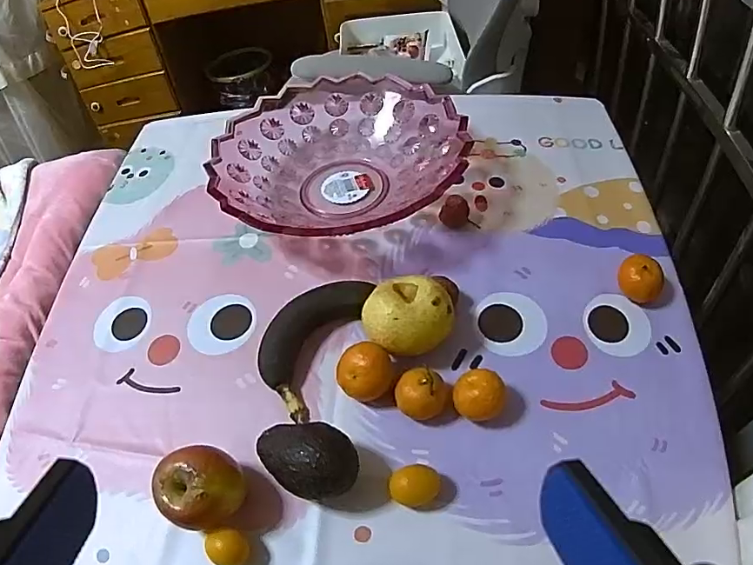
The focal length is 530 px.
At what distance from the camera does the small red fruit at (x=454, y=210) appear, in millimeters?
Maybe 509 millimeters.

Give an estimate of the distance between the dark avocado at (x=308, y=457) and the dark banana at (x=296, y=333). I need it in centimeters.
Somewhere around 12.7 centimeters.

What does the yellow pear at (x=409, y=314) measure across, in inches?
Looks like 3.0 inches.

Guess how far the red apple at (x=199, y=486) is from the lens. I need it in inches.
About 13.8 inches.

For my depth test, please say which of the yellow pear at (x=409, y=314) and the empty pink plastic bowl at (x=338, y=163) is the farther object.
The empty pink plastic bowl, it's more distant.

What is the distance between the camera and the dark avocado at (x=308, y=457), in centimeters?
I'd estimate 36.0 centimeters.

